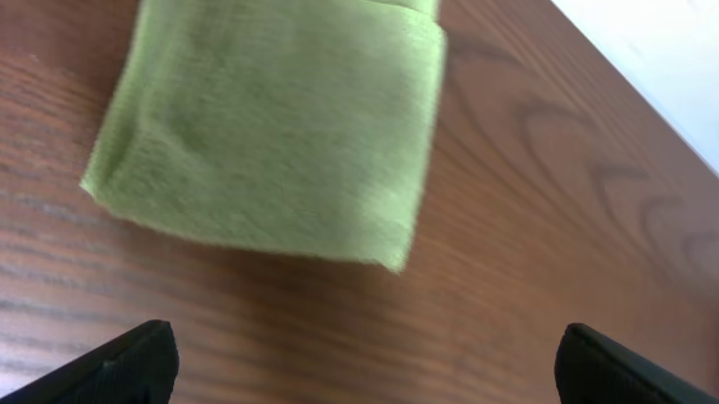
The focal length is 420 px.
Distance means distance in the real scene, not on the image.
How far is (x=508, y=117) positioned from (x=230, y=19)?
19.9 centimetres

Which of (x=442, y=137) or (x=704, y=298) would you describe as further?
(x=704, y=298)

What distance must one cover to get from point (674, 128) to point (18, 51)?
1.817 feet

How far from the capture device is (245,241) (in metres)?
0.201

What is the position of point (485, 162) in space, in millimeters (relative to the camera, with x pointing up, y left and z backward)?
(28, -87, -287)

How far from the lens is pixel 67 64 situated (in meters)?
0.162

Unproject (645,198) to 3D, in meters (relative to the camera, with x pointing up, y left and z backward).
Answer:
(0.004, -0.283, -0.407)

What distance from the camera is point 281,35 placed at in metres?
0.207

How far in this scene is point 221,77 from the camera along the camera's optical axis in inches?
7.59

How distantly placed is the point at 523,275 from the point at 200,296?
0.754 ft

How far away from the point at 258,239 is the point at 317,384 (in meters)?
0.086

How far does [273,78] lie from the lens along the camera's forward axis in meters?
0.205

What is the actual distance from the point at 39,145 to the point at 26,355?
0.080 m

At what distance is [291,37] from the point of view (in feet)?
0.687

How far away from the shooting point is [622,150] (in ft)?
1.253

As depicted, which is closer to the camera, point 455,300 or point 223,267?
point 223,267

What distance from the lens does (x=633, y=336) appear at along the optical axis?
0.402 meters

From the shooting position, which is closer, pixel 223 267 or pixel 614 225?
pixel 223 267

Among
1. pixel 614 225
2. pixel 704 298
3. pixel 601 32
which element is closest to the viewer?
pixel 601 32

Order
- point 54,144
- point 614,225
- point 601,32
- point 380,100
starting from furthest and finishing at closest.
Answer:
point 614,225
point 601,32
point 380,100
point 54,144

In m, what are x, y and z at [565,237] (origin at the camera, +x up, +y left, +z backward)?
(-0.029, -0.169, -0.339)

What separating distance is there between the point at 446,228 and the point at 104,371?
0.222m

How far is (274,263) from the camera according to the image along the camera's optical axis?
20.9 centimetres
